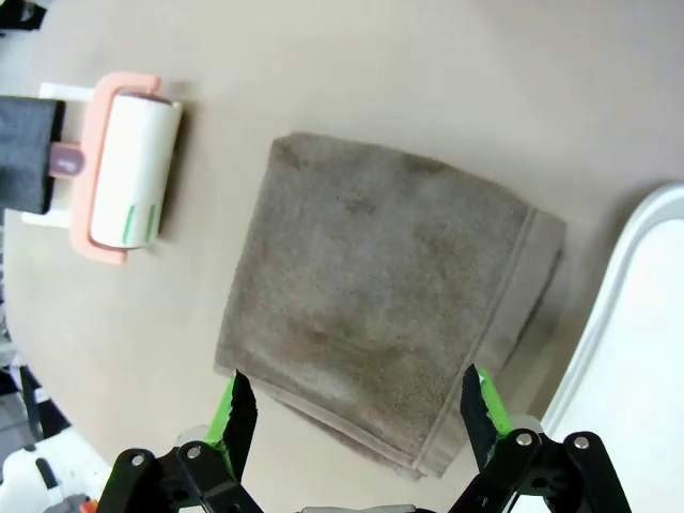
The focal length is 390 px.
Of the point at <509, 446> and the point at <478, 181>, nearest the camera position is the point at <509, 446>.
How much farther the point at <409, 310> is than the point at <547, 273> from the camera: 2.8cm.
The distance from the point at <547, 273> to the point at <446, 202> is 5.5cm.
The camera is separated from the point at <446, 202> by 16.7cm.
Measured in 3D, the distance from the point at <632, 106> to the point at <409, 310> is 14.7cm.
